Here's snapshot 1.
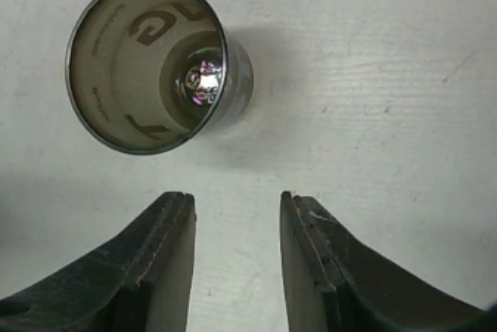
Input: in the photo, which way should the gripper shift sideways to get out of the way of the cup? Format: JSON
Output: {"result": "right"}
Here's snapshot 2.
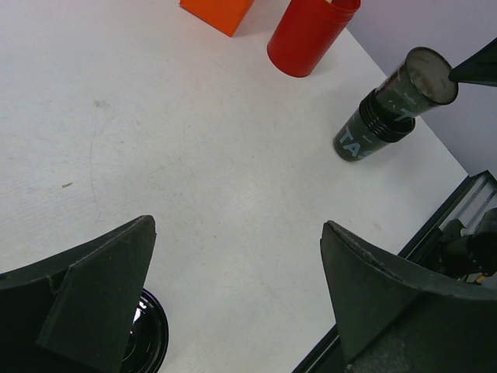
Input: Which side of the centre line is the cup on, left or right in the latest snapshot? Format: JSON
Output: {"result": "right"}
